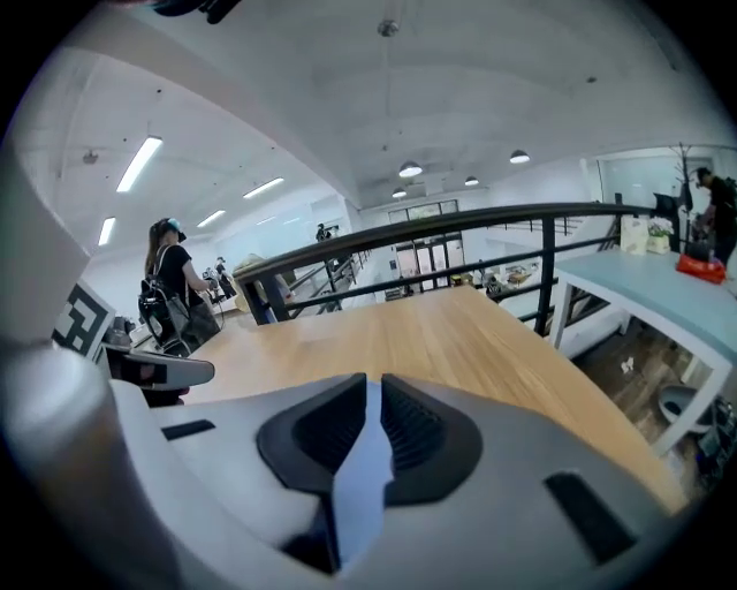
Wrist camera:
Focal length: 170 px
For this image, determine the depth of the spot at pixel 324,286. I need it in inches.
72.2in
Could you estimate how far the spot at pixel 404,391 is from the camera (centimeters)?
8.0cm
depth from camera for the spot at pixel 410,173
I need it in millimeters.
3390mm
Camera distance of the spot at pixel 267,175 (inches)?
142.0in
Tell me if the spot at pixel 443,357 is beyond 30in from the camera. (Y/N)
N
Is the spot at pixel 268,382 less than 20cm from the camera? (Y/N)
N
